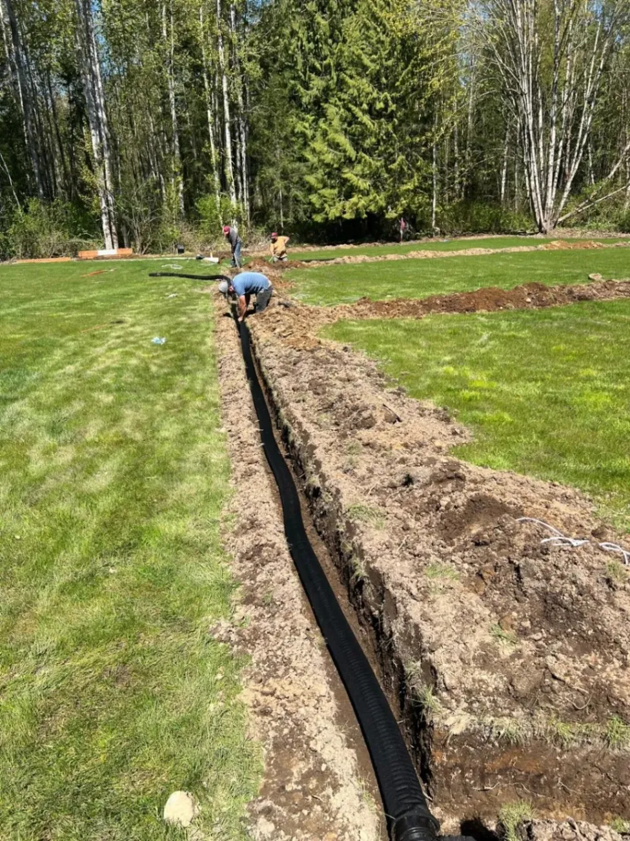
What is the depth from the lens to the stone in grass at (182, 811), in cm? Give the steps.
Edges: (181, 790), (181, 827)
Physical size across the view ~ 15.2 cm
Size in pixels = 827 - 790 = 37 px
Focal length ~ 520 px
Distance = focal length * physical size / size in pixels = 520 * 15.2 / 37 = 213.6 cm
